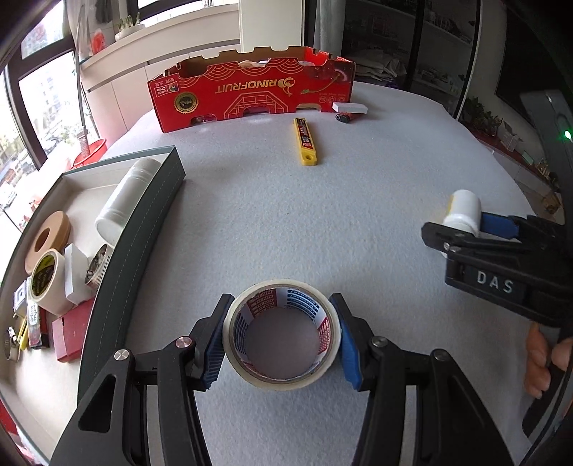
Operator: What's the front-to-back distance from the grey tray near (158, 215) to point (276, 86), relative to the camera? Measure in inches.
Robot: 3.6
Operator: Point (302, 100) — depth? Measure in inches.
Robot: 10.6
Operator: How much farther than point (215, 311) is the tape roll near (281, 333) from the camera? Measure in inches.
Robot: 0.8
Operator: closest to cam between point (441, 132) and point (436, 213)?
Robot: point (436, 213)
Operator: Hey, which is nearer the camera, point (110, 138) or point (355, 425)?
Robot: point (355, 425)
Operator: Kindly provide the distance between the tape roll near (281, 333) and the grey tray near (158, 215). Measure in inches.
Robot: 5.0
